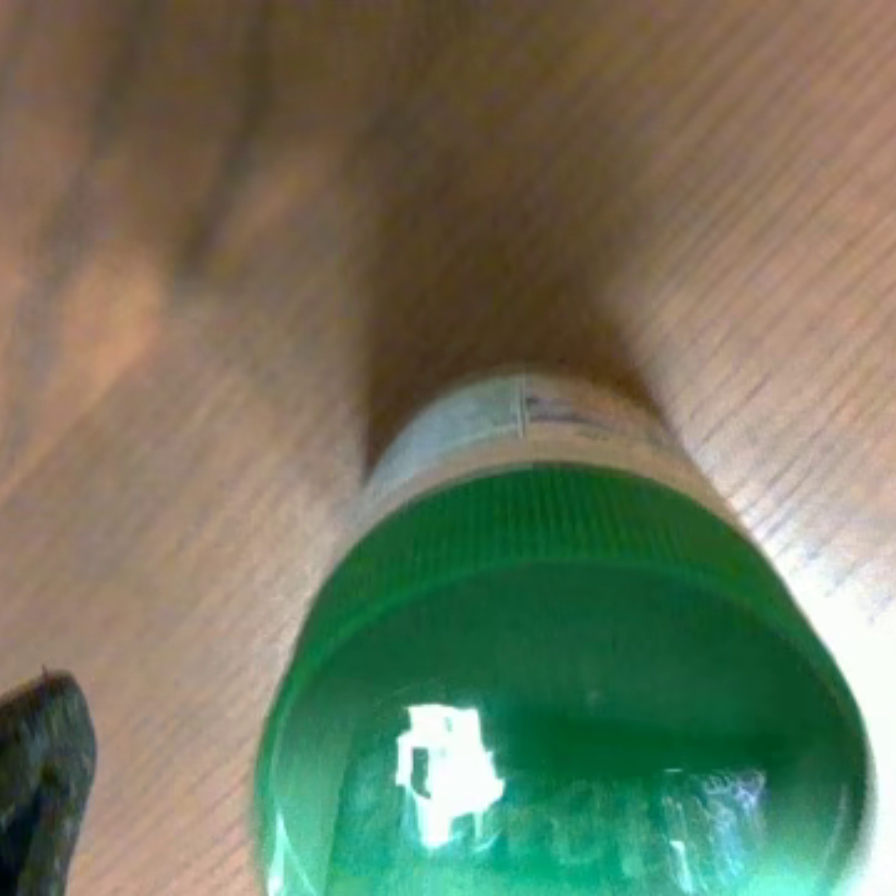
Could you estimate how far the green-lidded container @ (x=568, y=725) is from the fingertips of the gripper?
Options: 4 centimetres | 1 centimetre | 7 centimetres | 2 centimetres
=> 2 centimetres
